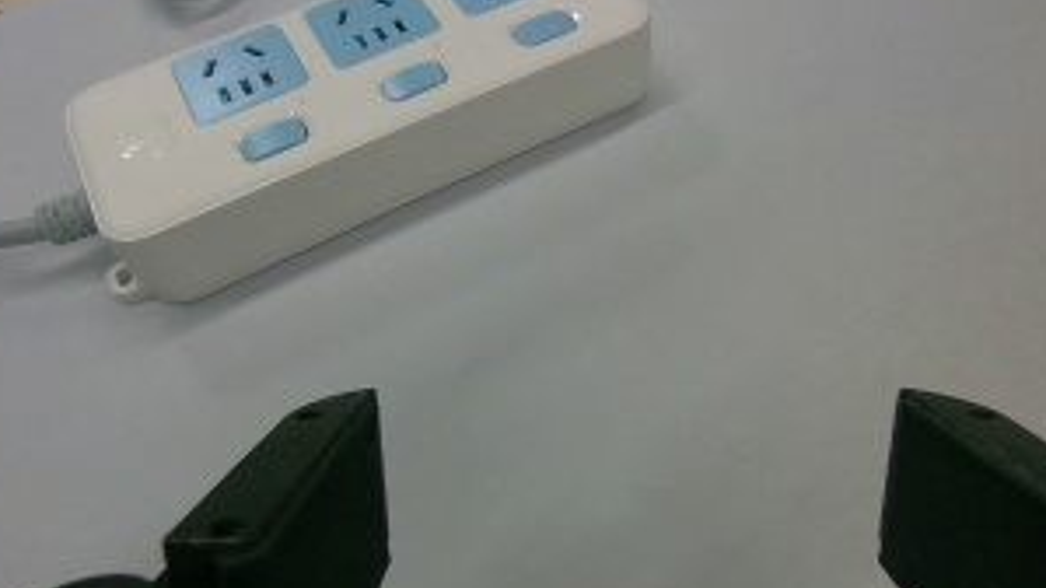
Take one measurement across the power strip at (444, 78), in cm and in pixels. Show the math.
Actual size ≈ 16.4 cm
Opposite edges: (96, 210), (643, 4)
Size in the image = √((643 − 96)² + (210 − 4)²) = 585 px
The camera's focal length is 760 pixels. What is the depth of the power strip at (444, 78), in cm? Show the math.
Distance = focal length × actual size ÷ size in the image = 760 × 16.4 ÷ 585 = 21.3 cm
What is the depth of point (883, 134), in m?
0.235
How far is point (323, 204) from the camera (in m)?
0.212
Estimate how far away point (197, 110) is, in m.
0.215
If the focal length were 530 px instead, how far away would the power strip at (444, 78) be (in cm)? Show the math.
Distance = focal length × actual size ÷ size in the image = 530 × 16.4 ÷ 585 = 14.9 cm
